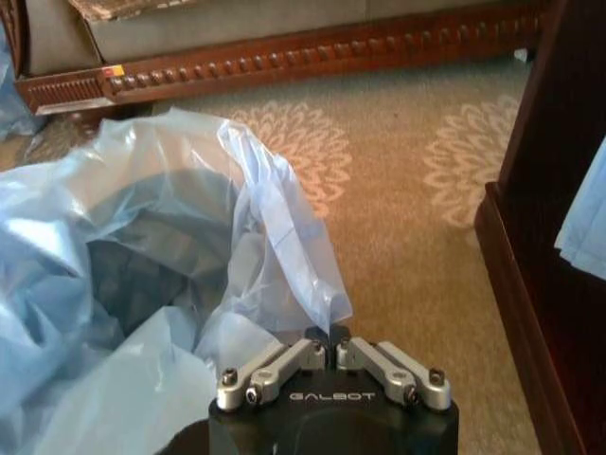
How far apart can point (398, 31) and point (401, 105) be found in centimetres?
13.6

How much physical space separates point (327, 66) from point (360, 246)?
370 mm

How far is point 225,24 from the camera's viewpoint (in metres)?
0.721

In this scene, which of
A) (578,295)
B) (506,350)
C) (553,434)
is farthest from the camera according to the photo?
(506,350)

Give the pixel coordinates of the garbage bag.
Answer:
(284, 246)

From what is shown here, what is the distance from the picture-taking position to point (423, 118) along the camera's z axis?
0.741 metres

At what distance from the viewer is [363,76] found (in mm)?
887

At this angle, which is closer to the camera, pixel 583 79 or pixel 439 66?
pixel 583 79

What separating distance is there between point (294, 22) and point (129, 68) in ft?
1.431

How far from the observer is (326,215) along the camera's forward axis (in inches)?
24.77

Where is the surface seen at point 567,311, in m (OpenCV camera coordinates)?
(0.321, 0.072, 0.374)

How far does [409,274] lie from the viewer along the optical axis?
522mm

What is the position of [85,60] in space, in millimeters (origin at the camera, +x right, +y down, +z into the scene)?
(-564, -333, 783)

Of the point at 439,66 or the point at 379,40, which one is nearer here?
the point at 379,40

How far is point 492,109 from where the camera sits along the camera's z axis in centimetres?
72.1

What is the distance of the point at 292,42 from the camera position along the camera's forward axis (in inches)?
28.59

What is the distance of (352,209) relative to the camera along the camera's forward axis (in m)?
0.622

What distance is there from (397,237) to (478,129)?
0.311 metres
